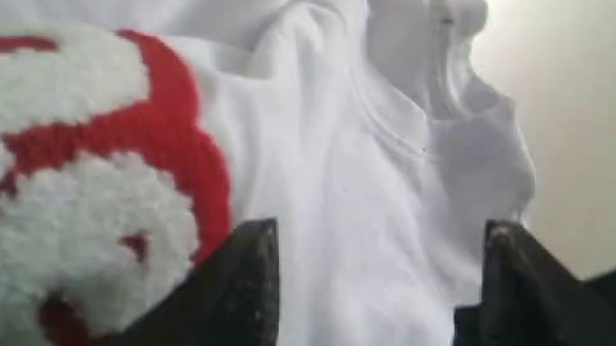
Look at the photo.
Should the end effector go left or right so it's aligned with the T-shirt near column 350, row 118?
left
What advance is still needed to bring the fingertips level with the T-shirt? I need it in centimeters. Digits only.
11.1
